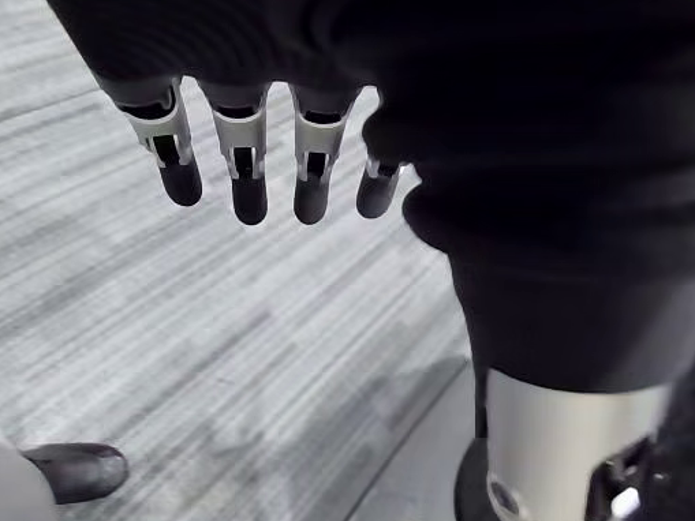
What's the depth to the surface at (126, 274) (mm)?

573 millimetres

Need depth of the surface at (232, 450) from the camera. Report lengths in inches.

22.5 inches

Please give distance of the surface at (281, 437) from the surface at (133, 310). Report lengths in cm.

28.5 centimetres

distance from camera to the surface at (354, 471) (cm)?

64.6 centimetres

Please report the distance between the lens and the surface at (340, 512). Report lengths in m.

0.616 metres

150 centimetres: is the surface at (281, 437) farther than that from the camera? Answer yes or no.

no

